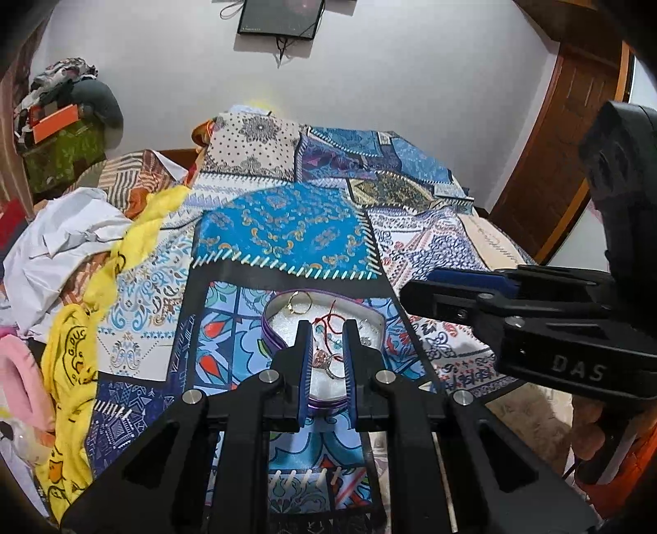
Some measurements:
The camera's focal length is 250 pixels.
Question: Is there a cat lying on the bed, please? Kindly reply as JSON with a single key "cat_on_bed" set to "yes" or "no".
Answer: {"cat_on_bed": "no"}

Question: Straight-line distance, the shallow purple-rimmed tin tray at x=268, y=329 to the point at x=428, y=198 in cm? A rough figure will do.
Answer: about 52 cm

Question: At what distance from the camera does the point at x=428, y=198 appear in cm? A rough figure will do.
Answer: about 57 cm

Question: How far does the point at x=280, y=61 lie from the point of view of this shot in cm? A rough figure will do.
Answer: about 102 cm

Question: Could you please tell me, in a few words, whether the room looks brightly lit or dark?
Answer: Fairly bright, with soft lighting

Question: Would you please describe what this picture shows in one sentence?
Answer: A black gripper reaches over a bed with a blue patchwork-patterned cover, where a purple-rimmed container holds rings and a red cord, with piled clothes and fabrics to the left and a wooden door to the right.

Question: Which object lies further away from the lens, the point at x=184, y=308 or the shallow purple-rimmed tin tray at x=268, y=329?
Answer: the point at x=184, y=308

